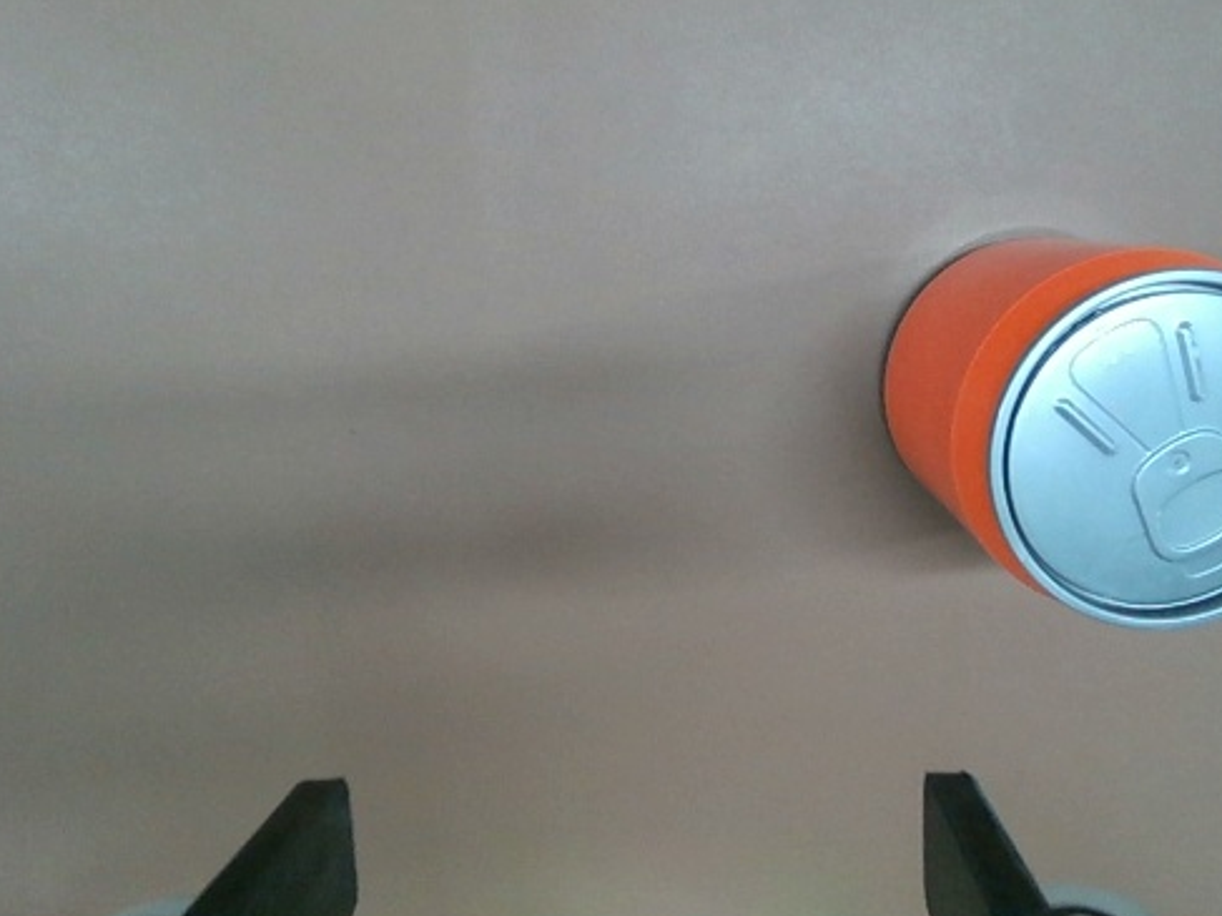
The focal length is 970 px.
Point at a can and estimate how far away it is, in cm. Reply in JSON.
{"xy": [1130, 417], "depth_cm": 42.4}
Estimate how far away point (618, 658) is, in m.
0.671
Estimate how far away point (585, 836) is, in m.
0.703
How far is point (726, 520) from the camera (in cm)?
64.9
